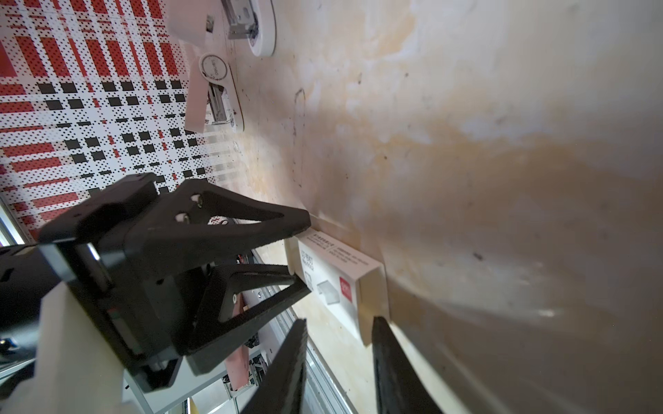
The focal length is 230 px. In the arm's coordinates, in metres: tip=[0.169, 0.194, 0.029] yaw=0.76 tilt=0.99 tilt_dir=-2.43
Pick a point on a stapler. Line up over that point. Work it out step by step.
Stapler: pixel (219, 100)
Spot straight below the gripper: (351, 323)
Gap right in the picture ≈ -0.207 m
Gap up in the picture ≈ 0.077 m
Picture right, in the arm's axes = (cos(yaw), sin(yaw)) = (cos(0.76), sin(0.76)) = (0.725, 0.689)
Picture up, in the arm's axes = (-sin(yaw), cos(yaw)) = (-0.689, 0.725)
Move = gap right × picture right + gap up × picture up = -0.207 × (0.725, 0.689) + 0.077 × (-0.689, 0.725) = (-0.203, -0.087) m
New position = tip + move = (0.169, 0.194) + (-0.203, -0.087) = (-0.034, 0.107) m
Distance to move = √((-0.203)² + (-0.087)²) = 0.221 m
Lined up to begin with (within 0.02 m)? 0.221 ≥ 0.02, so no
